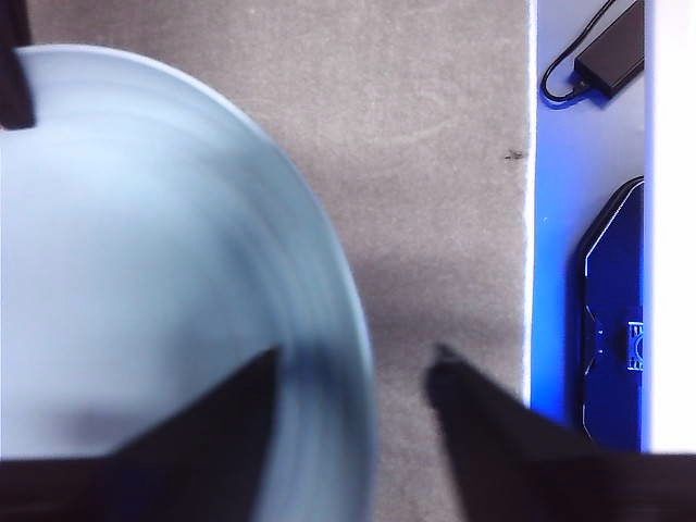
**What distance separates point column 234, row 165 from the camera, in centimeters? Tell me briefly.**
It's about 13.1 centimeters away.

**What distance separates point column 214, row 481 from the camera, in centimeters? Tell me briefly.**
It's about 8.8 centimeters away.

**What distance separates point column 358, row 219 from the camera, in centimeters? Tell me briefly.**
It's about 26.8 centimeters away.

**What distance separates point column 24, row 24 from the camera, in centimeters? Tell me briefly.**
It's about 14.7 centimeters away.

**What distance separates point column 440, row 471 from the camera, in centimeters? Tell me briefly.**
It's about 24.5 centimeters away.

